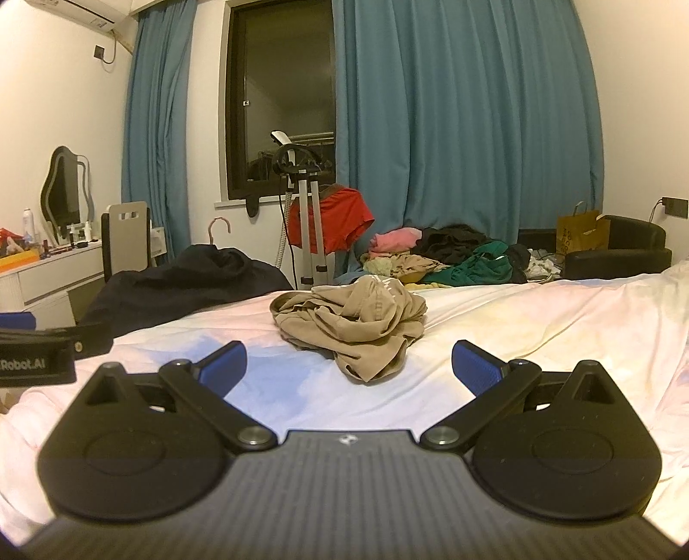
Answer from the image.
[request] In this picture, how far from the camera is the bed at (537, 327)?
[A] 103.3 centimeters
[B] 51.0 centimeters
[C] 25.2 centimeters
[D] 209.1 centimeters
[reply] B
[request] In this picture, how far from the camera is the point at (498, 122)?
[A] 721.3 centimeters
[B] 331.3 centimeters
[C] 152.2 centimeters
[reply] C
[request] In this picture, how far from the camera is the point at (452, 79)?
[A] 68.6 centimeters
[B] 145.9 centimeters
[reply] B
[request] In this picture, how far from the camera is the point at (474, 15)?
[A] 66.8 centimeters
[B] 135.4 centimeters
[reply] B
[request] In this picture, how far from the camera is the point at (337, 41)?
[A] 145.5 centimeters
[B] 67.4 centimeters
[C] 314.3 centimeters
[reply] A
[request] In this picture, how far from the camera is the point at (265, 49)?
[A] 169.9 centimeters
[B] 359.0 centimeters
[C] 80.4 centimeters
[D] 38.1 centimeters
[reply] A
